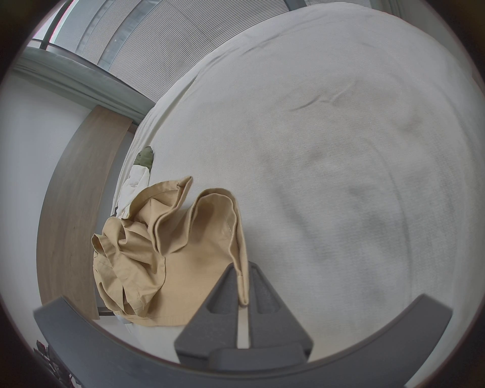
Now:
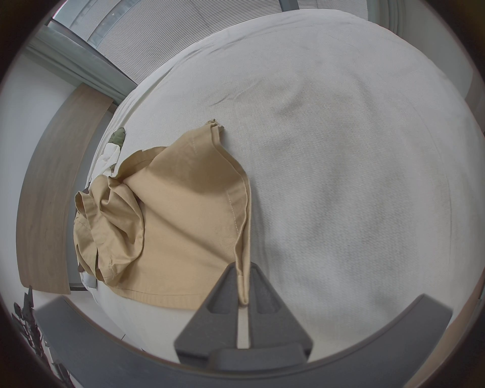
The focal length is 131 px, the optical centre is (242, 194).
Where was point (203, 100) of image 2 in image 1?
[274, 103]
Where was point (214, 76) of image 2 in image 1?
[271, 74]
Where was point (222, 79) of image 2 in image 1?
[289, 77]
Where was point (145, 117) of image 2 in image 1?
[177, 132]
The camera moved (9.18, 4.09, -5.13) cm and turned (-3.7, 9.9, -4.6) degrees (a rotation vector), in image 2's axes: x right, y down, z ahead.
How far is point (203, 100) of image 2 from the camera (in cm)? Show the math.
Match in image 1: (274, 103)
Lens distortion: too large to triangulate
Depth ≈ 19.2 cm
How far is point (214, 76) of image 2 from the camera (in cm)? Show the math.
Match in image 1: (271, 74)
Lens distortion: too large to triangulate
Depth ≈ 20.8 cm
